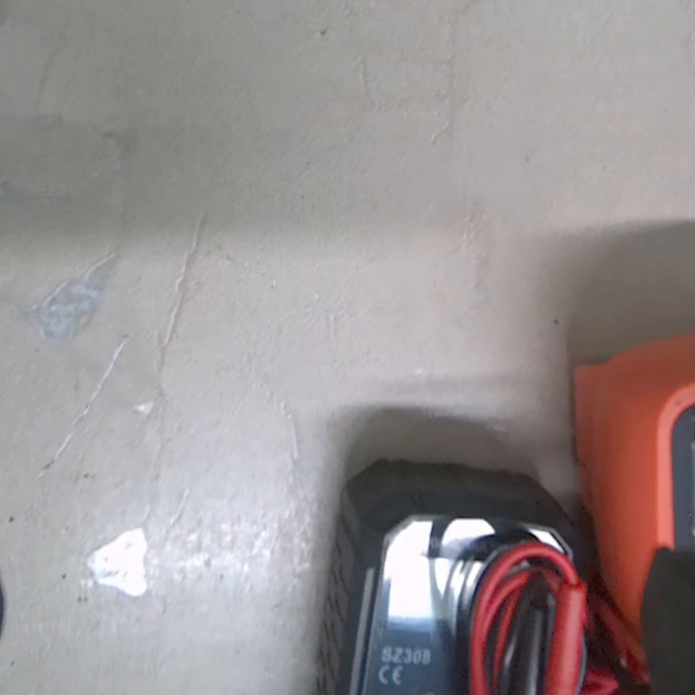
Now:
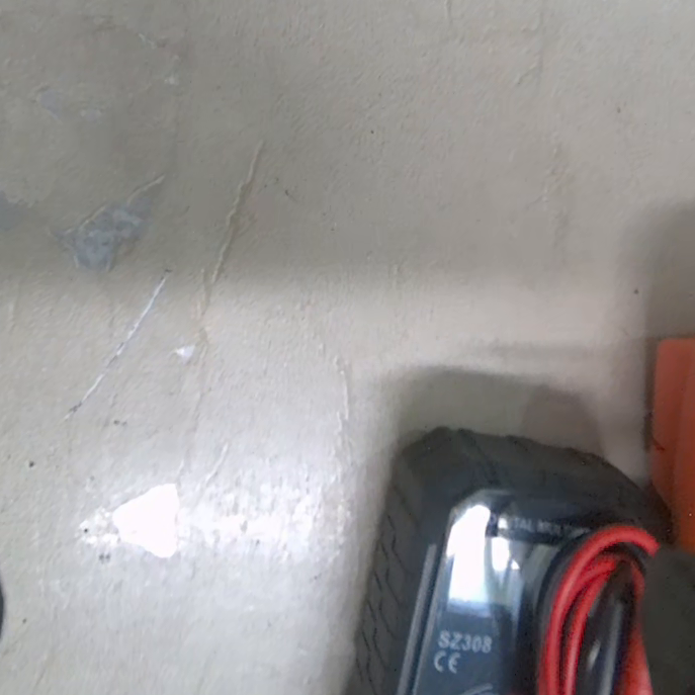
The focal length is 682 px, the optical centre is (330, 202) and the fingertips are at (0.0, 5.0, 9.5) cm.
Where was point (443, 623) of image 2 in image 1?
[385, 639]
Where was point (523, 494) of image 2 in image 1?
[449, 516]
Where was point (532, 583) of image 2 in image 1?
[464, 597]
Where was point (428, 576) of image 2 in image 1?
[368, 597]
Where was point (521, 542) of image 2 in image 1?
[454, 560]
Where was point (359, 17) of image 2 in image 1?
[284, 96]
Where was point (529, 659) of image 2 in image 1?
[464, 667]
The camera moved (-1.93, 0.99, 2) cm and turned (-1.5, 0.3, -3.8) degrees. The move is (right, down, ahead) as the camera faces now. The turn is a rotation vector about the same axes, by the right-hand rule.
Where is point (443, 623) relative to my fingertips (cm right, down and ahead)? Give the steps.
Same point in image 1: (385, 639)
Lens distortion: small
With the camera's turn undone = (385, 639) rotated by (1.5, -0.3, 3.8) degrees = (353, 617)
Shift in x = 353 - 443 = -90 px
Pixels from centre = 353 - 330 = 23 px
Depth = (focal length * move right - pixels from centre * move ahead) / shift = (682 * (-1.93) - 23 * 2) / (-90) = (-1316.26 - 46) / (-90) = -1362.26 / (-90) = 15.1 cm
Right of the camera ~ 2.5 cm
Down from the camera ~ 8.7 cm
From the fingertips = (right, down, depth) - fingertips = (2.5, 8.7, 15.1) - (0.0, 5.0, 9.5) = (2.5, 3.7, 5.6) cm
Would closing now pinch that exact spot? no
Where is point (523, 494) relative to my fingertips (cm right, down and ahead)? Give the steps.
Same point in image 1: (449, 516)
Lens distortion: small
With the camera's turn undone = (449, 516) rotated by (1.5, -0.3, 3.8) degrees = (424, 501)
Shift in x = 424 - 523 = -99 px
Pixels from centre = 424 - 330 = 94 px
Depth = (focal length * move right - pixels from centre * move ahead) / shift = (682 * (-1.93) - 94 * 2) / (-99) = (-1316.26 - 188) / (-99) = -1504.26 / (-99) = 15.2 cm
Right of the camera ~ 4.4 cm
Down from the camera ~ 6.1 cm
From the fingertips = (right, down, depth) - fingertips = (4.4, 6.1, 15.2) - (0.0, 5.0, 9.5) = (4.4, 1.1, 5.7) cm
Would closing now pinch that exact spot? no
